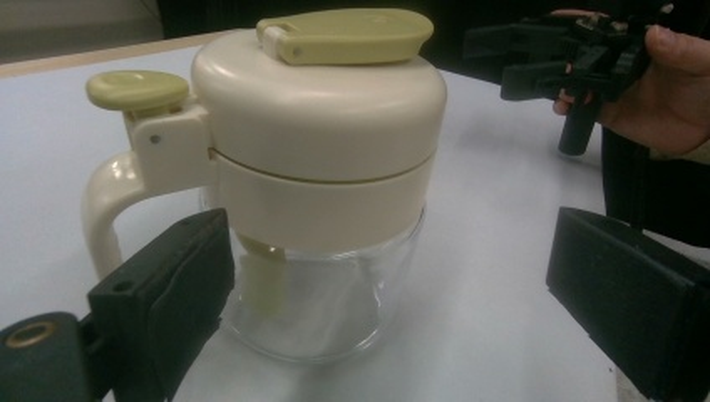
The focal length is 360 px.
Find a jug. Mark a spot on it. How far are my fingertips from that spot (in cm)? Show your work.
Where the fingertips would meet: at (386, 225), depth ≈ 11.4 cm
Jug: at (298, 136), depth ≈ 8.6 cm
Ahead = object depth - fingertip depth = 8.6 - 11.4 = -2.8 cm
Right of the fingertips ≈ -2.3 cm
Down from the fingertips ≈ -2.3 cm
Straight-line distance = √(ahead² + right² + down²) = √((-2.8)² + (-2.3)² + (-2.3)²) = 4.3 cm
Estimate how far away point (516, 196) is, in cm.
29.2
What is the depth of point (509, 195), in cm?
29.3
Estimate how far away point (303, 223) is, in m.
0.100
